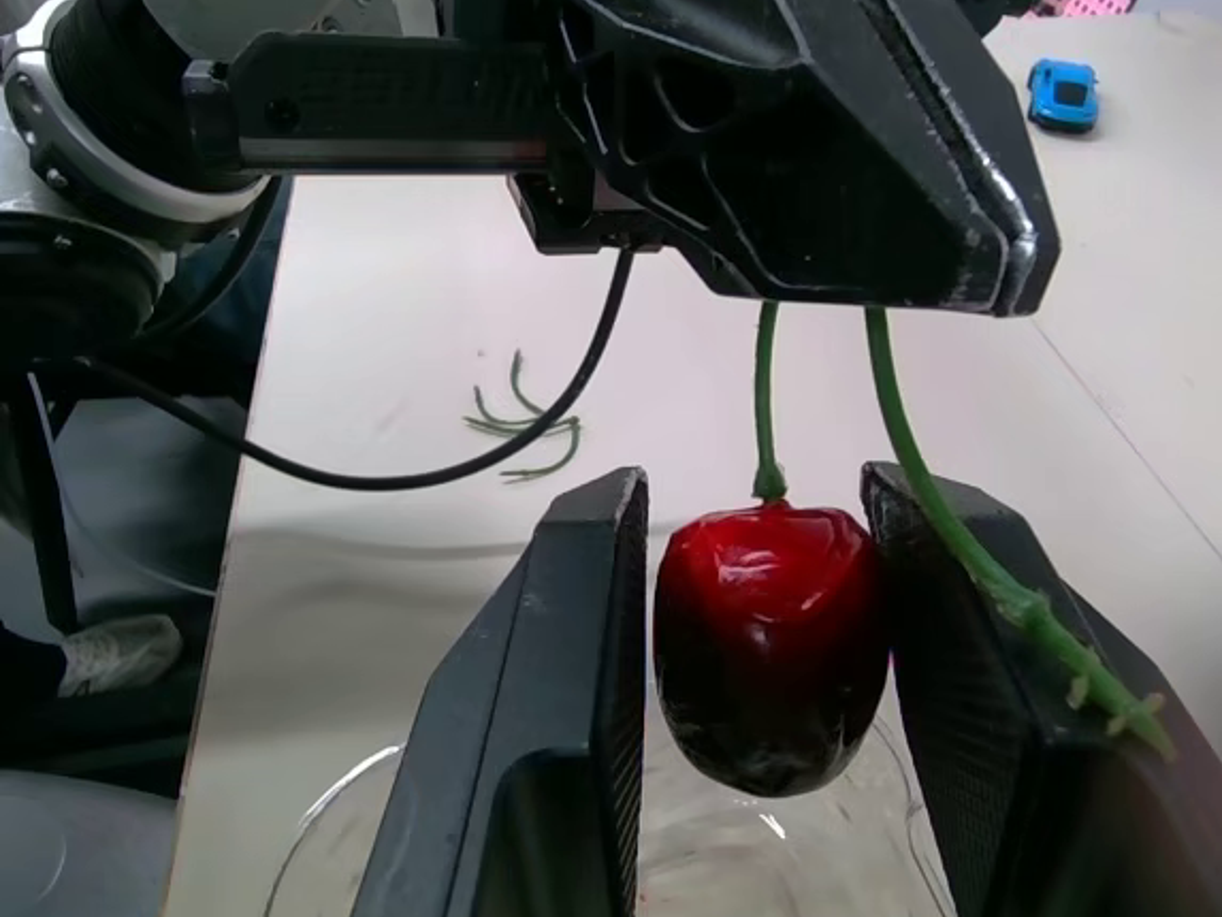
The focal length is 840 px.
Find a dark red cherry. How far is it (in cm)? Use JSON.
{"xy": [768, 651], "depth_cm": 7.5}
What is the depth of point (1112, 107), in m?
0.596
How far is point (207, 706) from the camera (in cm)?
28.5
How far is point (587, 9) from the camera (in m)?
0.089
